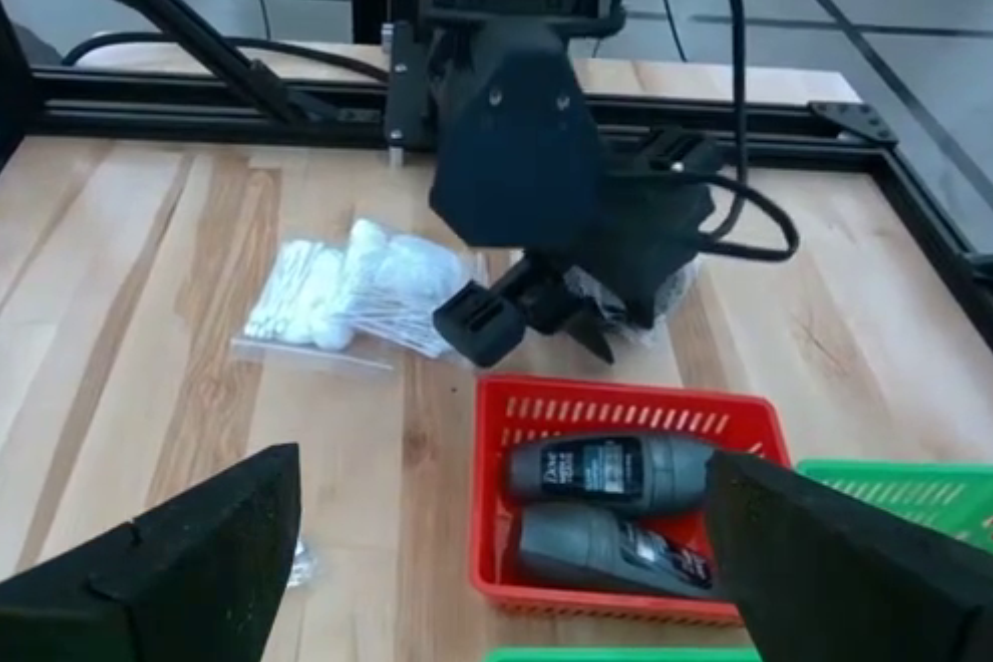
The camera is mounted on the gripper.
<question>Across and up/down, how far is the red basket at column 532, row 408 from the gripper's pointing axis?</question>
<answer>3.6 cm to the right; 9.0 cm down.</answer>
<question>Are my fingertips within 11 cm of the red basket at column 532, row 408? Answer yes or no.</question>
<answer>No.</answer>
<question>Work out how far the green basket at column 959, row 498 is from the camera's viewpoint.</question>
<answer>32.7 cm.</answer>
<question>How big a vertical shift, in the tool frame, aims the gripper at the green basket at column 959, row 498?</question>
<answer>12.6 cm down.</answer>
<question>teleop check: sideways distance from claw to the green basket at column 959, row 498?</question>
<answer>25.1 cm to the right.</answer>
